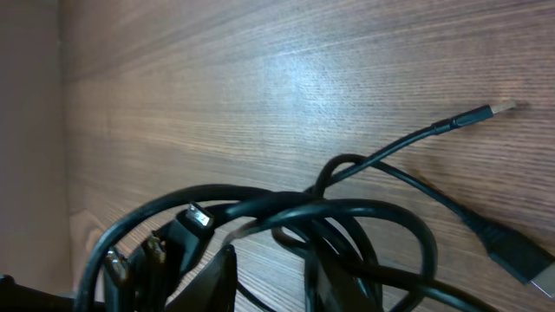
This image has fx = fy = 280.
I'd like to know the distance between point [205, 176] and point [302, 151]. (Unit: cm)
14.0 centimetres
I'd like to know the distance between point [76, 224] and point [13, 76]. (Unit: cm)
34.2 centimetres
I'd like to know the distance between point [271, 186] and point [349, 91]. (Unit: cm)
11.4 centimetres
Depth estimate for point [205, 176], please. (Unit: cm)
33.4 centimetres
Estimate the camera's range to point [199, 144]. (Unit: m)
0.337 metres
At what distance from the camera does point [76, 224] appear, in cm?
64.9 centimetres
